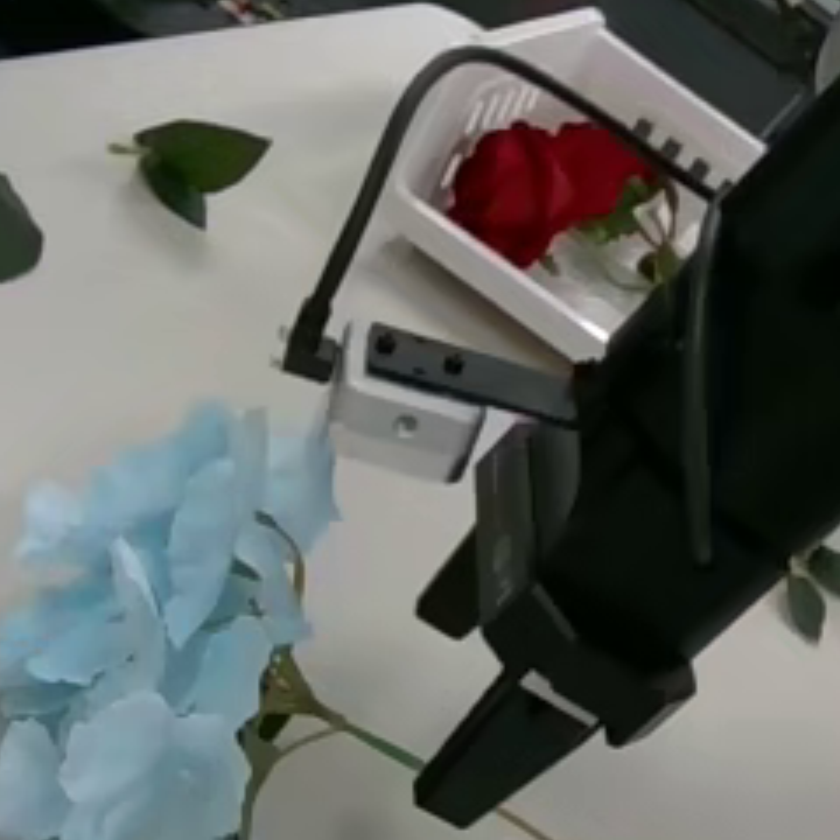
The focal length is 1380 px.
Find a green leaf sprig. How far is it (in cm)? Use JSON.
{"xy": [180, 166], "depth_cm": 72.2}
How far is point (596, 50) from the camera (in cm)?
96.7
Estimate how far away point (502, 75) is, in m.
0.84
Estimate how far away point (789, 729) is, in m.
0.66
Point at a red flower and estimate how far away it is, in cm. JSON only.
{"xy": [519, 190], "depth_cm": 83.0}
